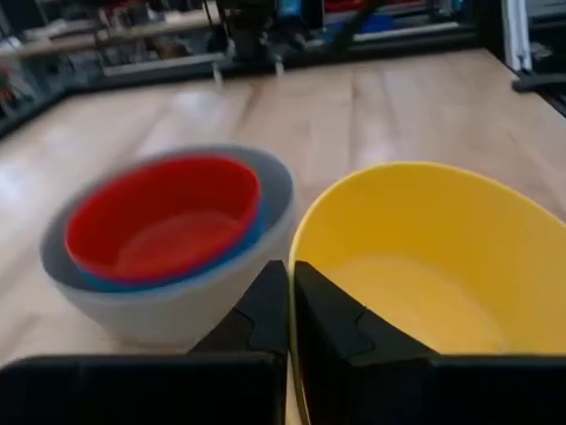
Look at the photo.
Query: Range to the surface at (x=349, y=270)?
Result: About 5.7 inches.
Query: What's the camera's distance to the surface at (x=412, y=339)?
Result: About 2.6 inches.
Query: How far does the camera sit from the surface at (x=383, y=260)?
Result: About 5.9 inches.
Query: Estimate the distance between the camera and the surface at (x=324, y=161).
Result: About 15.6 inches.
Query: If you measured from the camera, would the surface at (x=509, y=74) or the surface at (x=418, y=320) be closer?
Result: The surface at (x=418, y=320).
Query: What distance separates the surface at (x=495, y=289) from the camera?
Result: About 5.7 inches.
